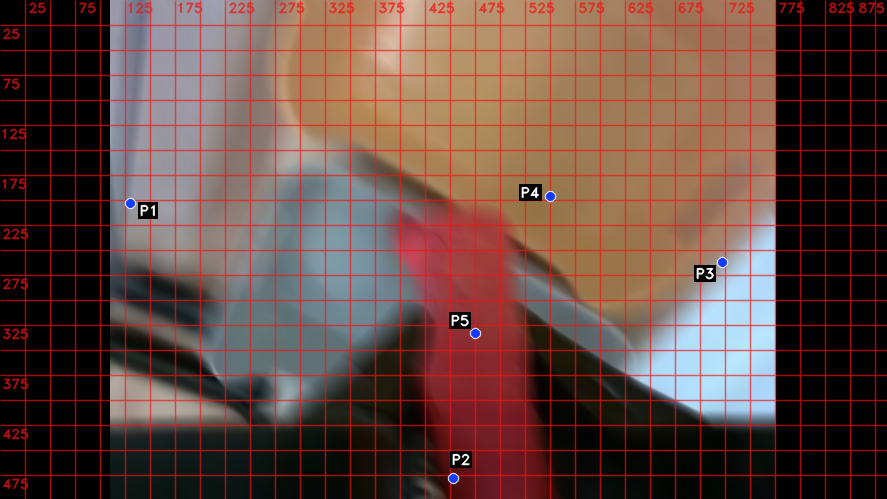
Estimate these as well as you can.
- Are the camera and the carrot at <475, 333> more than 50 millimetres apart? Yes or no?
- yes
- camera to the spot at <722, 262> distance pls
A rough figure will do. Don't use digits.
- two hundred twelve millimetres
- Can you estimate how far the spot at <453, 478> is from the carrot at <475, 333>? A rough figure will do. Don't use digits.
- twenty-five millimetres
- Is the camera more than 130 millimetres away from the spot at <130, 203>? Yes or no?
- yes
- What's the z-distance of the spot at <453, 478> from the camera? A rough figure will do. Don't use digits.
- seventy-three millimetres
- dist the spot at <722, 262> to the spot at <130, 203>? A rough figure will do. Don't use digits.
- three hundred forty-six millimetres
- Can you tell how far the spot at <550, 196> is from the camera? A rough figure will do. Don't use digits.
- two hundred seventy-seven millimetres
